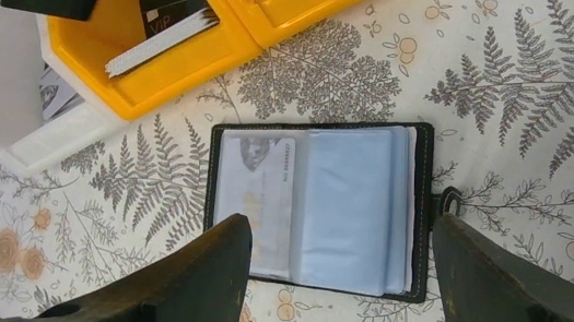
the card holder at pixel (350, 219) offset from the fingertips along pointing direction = 7.4 cm
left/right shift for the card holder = right: 0.5 cm
